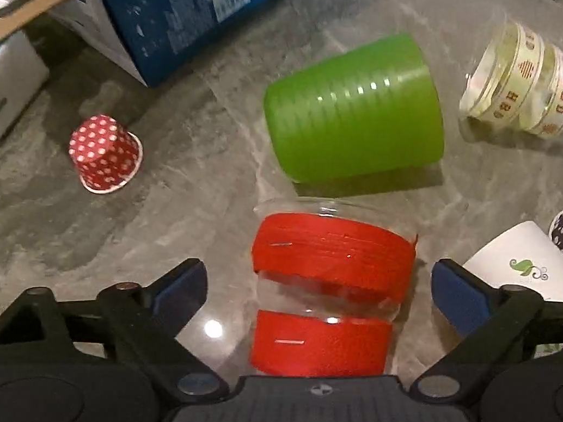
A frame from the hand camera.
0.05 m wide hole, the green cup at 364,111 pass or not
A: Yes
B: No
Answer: B
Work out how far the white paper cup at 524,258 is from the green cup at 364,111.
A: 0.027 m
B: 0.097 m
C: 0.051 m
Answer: B
